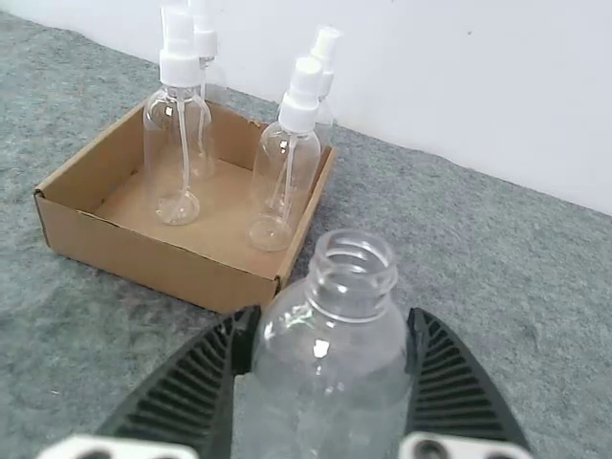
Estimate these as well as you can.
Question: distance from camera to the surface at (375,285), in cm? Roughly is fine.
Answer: 10 centimeters.

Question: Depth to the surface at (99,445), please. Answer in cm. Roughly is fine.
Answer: 7 centimeters.

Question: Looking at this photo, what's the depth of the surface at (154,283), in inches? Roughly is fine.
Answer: 11 inches.

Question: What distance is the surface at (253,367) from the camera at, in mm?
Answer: 115 millimeters.

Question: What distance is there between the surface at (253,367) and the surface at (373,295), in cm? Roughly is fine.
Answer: 4 centimeters.

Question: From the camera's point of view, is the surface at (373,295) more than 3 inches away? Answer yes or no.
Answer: Yes.

